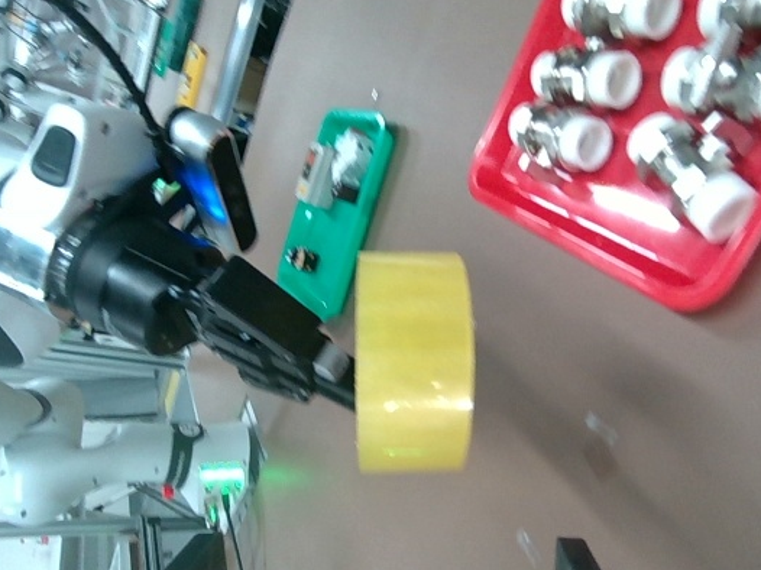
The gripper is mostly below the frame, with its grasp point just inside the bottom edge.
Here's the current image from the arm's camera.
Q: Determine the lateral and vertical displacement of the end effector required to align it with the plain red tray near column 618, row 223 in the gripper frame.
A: 17.0 cm to the right and 12.6 cm up
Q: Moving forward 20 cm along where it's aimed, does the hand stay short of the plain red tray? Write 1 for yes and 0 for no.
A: 1
